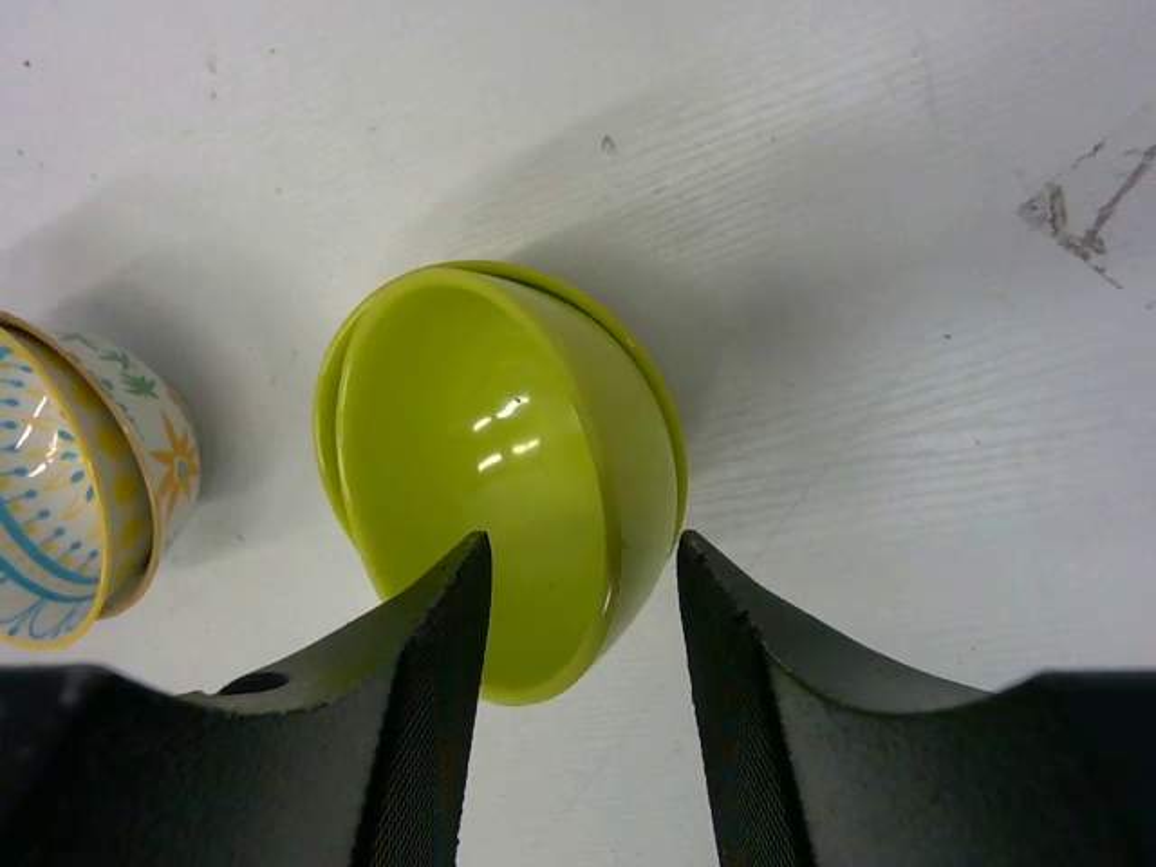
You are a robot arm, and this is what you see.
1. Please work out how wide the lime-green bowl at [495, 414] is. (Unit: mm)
109 millimetres wide.
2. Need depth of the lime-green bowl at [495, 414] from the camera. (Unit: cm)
It's about 23.8 centimetres away.
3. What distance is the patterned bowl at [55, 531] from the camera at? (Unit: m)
Roughly 0.289 metres from the viewpoint.
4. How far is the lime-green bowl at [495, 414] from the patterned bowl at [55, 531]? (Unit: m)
About 0.201 metres apart.
